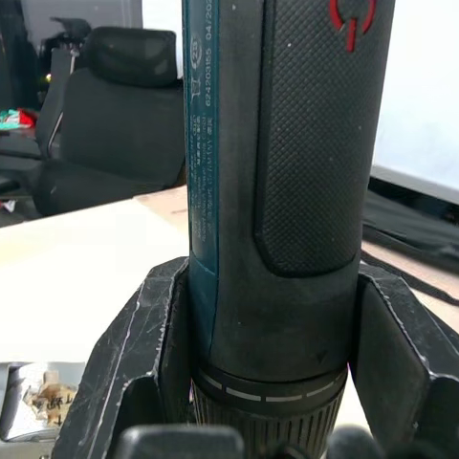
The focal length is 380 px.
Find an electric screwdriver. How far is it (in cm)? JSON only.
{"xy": [286, 74], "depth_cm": 5.7}
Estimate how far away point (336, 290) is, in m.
0.071
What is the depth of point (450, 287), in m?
0.490
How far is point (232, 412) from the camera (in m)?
0.079
